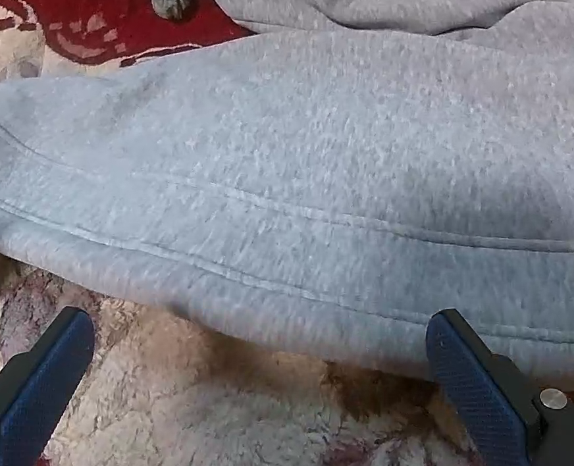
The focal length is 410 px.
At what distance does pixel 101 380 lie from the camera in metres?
0.16

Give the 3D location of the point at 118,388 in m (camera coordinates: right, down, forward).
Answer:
(-0.073, 0.070, 0.159)

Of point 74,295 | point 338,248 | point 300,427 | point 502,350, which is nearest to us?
point 502,350

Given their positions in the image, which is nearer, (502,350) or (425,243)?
(502,350)

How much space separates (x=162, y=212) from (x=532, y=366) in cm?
16.7

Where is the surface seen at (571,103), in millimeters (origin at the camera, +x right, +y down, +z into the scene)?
(149, -62, 164)

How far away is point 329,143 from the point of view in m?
0.20

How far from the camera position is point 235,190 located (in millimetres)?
187

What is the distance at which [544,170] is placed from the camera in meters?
0.15

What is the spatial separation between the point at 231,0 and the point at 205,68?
9.3 cm

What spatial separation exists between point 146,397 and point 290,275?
8.1cm

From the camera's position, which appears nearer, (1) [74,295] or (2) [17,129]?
(1) [74,295]

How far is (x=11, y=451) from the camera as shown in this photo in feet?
0.20

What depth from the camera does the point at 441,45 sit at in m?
0.21

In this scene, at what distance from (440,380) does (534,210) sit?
0.09 m

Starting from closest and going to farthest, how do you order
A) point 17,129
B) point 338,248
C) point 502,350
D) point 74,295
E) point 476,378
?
point 476,378, point 502,350, point 338,248, point 74,295, point 17,129

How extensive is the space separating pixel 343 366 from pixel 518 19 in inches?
8.85

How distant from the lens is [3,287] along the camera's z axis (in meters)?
0.20

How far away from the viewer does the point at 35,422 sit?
0.07 meters

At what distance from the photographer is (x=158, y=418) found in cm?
14.9

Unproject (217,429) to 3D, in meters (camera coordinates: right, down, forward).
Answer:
(-0.026, 0.077, 0.143)

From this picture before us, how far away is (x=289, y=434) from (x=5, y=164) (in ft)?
0.79

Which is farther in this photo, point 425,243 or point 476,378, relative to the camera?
point 425,243
